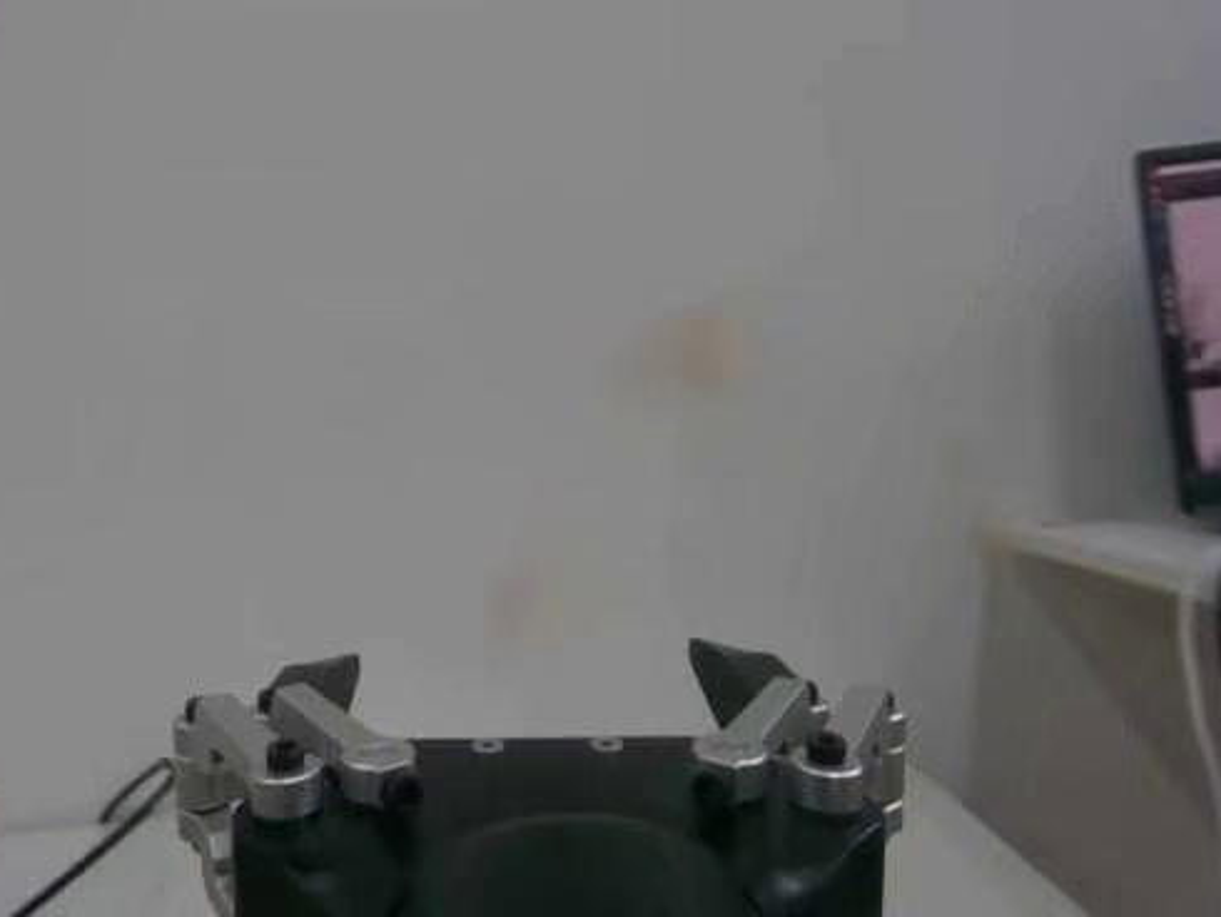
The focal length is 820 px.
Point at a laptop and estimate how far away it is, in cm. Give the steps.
Pixel: (1212, 325)
Edge pixels: (1208, 143), (1208, 519)
Apparent span = 519 - 143 = 376 px
Physical span ≈ 26.3 cm
Distance from the camera = focal length * physical span / apparent span = 820 * 26.3 / 376 = 57.4 cm
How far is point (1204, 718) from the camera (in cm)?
45.1
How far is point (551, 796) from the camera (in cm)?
15.0
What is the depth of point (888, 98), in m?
0.64
